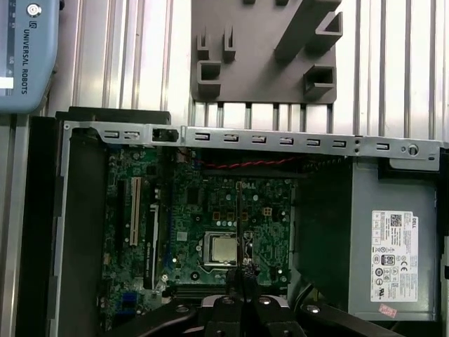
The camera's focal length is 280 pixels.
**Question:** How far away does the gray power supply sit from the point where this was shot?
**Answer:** 237 mm.

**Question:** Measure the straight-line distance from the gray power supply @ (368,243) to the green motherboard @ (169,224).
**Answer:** 220 mm.

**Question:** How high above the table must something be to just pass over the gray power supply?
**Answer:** 161 mm.

